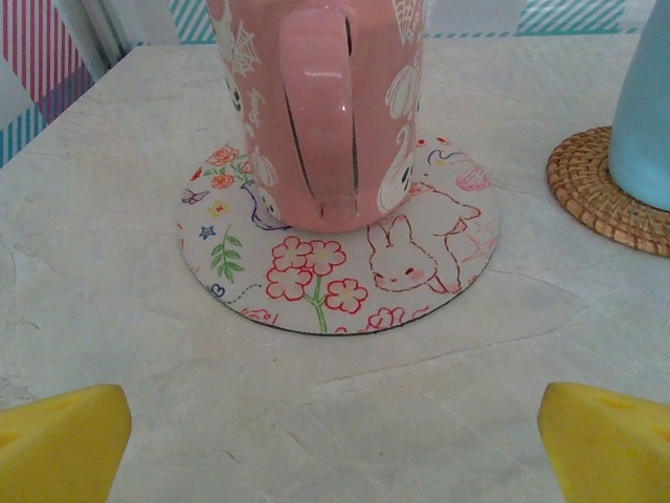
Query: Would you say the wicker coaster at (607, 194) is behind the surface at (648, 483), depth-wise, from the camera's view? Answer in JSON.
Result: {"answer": true}
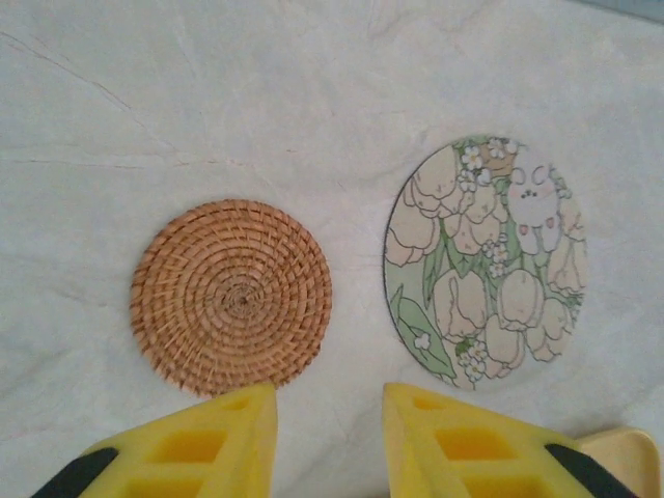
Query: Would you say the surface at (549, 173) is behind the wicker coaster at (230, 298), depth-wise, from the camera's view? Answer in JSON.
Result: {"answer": true}
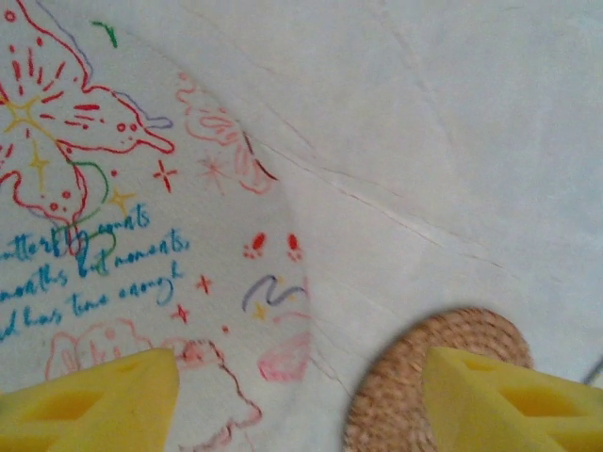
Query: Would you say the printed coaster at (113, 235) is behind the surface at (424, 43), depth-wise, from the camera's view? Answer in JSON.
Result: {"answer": false}
